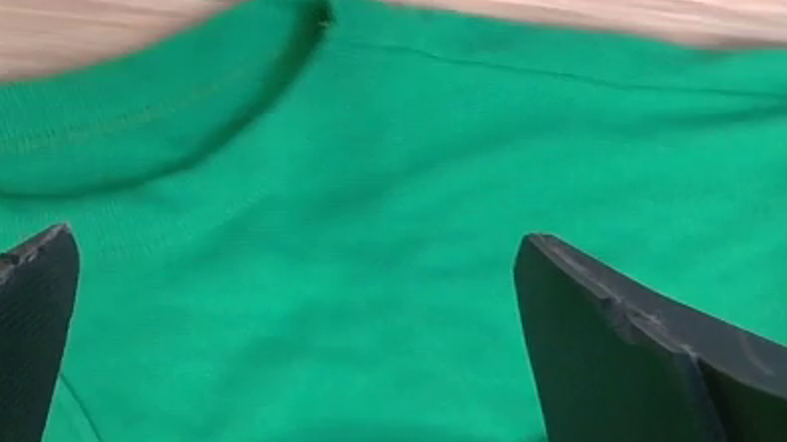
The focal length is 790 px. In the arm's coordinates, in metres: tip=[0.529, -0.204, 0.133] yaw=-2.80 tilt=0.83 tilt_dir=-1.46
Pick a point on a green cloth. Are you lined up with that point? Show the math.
Green cloth: at (293, 435)
Going straight down, the gripper lands at: (225, 181)
Gap right in the picture ≈ 0.023 m
Gap up in the picture ≈ -0.089 m
Picture right, in the arm's axes = (cos(yaw), sin(yaw)) = (cos(-2.80), sin(-2.80)) = (-0.942, -0.335)
Picture up, in the arm's axes = (-sin(yaw), cos(yaw)) = (0.335, -0.942)
Move = gap right × picture right + gap up × picture up = 0.023 × (-0.942, -0.335) + (-0.089) × (0.335, -0.942) = (-0.051, 0.076) m
Goal = tip + move = (0.529, -0.204) + (-0.051, 0.076) = (0.478, -0.128) m
Distance to move = √((-0.051)² + 0.076²) = 0.092 m
Lined up (within 0.02 m)? 0.092 ≥ 0.02, so no
